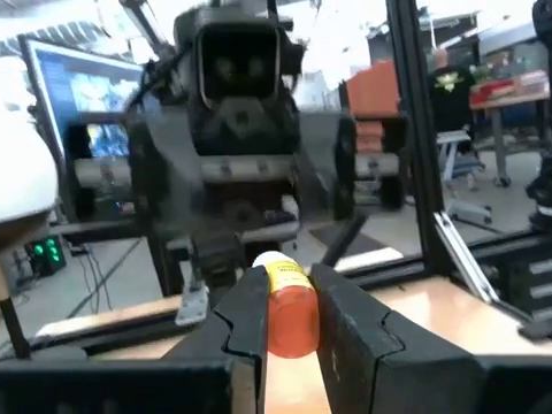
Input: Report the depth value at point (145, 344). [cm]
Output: 56.9 centimeters
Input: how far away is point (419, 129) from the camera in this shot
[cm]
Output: 59.1 centimeters
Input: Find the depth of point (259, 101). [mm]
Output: 210 millimeters
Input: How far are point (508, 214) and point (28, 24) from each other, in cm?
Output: 513.4 centimeters
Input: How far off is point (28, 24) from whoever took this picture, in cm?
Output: 388.5 centimeters
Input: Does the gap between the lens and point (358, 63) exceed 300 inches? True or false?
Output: false
